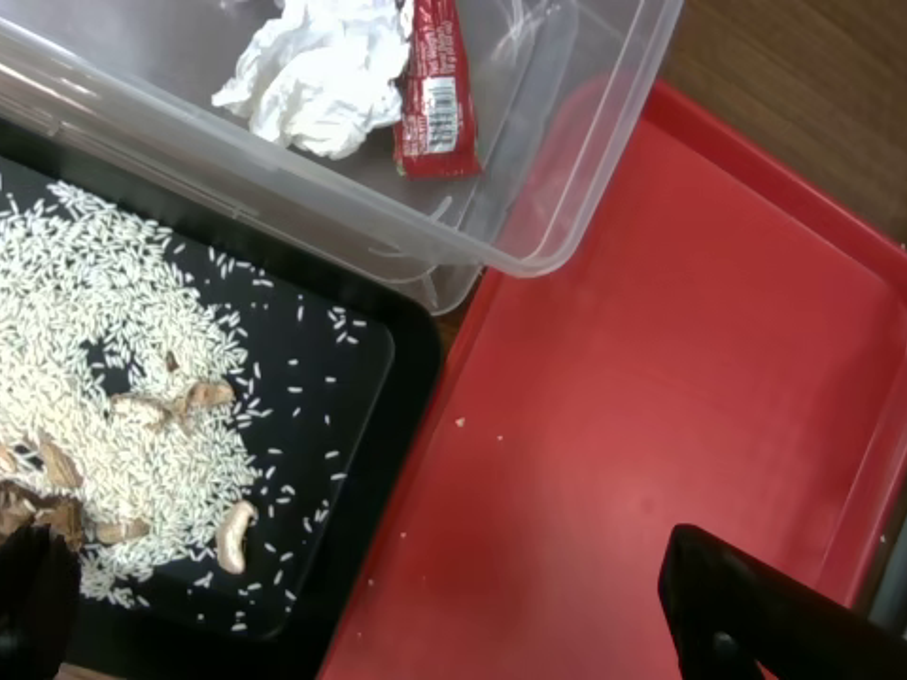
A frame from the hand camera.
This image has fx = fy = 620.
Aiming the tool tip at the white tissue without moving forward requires 2.4cm left and 5.3cm up.
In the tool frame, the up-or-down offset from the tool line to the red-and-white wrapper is 3.8cm up.
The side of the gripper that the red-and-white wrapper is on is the right.
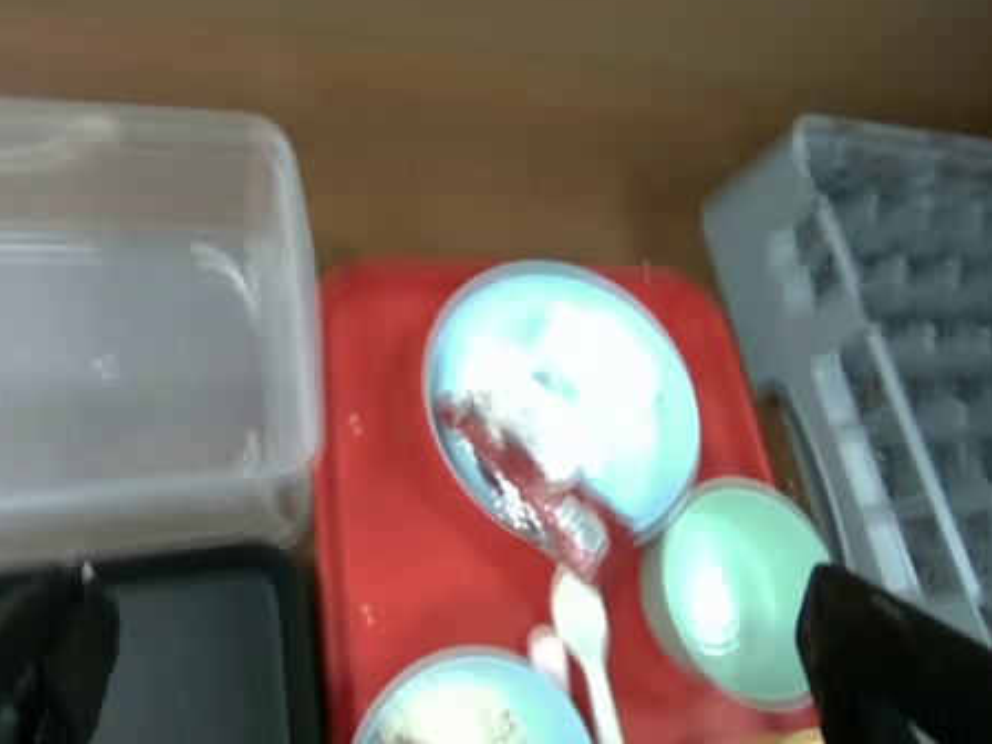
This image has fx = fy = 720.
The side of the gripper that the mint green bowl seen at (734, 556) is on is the right.
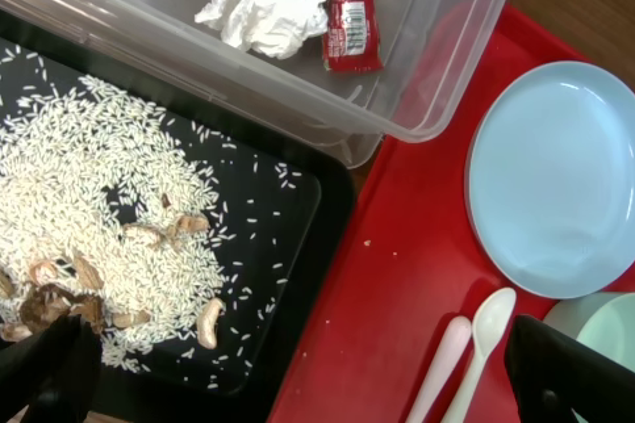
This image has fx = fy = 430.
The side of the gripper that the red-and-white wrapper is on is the right.
